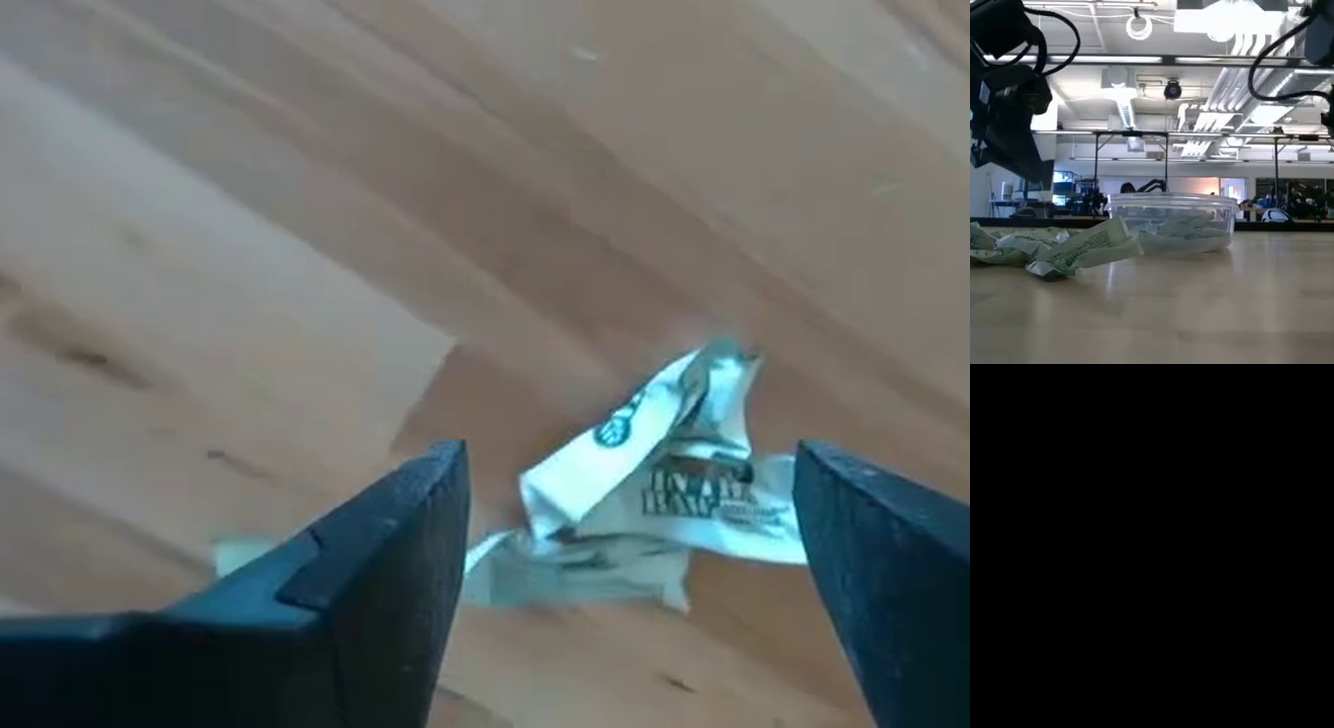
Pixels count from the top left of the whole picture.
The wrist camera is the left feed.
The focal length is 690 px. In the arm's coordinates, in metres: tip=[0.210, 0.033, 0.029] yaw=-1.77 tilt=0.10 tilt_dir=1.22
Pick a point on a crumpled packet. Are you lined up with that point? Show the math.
Crumpled packet: pixel (671, 474)
Where the gripper would land: (646, 366)
Offset right in the picture ≈ 0.007 m
Offset up in the picture ≈ -0.022 m
Picture right, in the arm's axes = (cos(yaw), sin(yaw)) = (cos(-1.77), sin(-1.77)) = (-0.198, -0.980)
Picture up, in the arm's axes = (-sin(yaw), cos(yaw)) = (0.980, -0.198)
Move = offset right × picture right + offset up × picture up = 0.007 × (-0.198, -0.980) + (-0.022) × (0.980, -0.198) = (-0.023, -0.003) m
Goal = tip + move = (0.210, 0.033) + (-0.023, -0.003) = (0.187, 0.030) m
Length of the move = √((-0.023)² + (-0.003)²) = 0.023 m
Lined up (within 0.02 m)? 0.023 ≥ 0.02, so no
